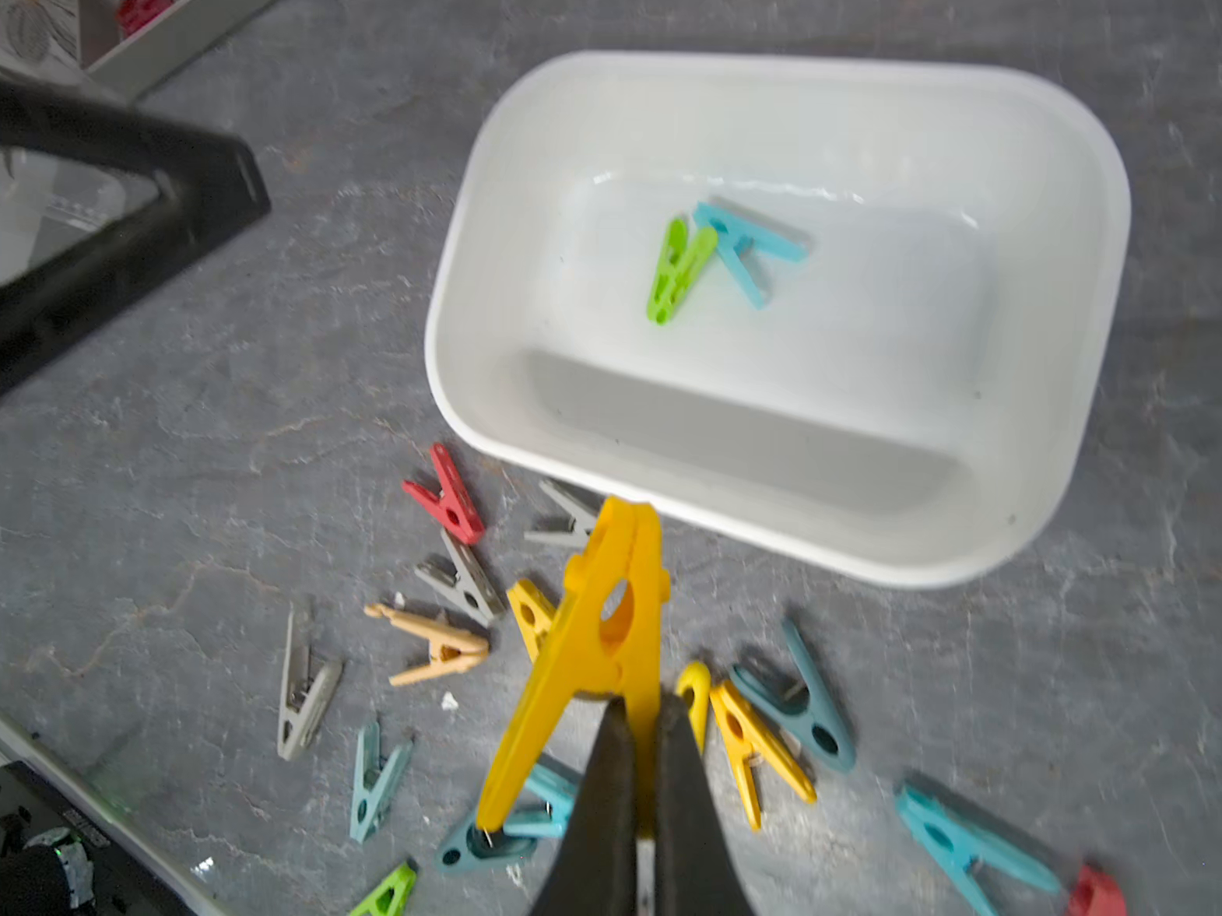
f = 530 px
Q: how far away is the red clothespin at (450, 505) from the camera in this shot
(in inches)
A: Around 11.2 in.
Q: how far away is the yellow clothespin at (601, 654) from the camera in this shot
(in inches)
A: Around 3.3 in.
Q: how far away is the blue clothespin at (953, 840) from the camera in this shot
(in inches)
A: Around 7.9 in.
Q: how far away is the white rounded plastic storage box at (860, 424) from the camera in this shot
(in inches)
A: Around 9.2 in.
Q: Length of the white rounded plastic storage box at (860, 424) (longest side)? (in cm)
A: Roughly 24.4 cm at its longest.
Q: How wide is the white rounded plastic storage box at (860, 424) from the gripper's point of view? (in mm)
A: Probably around 168 mm.
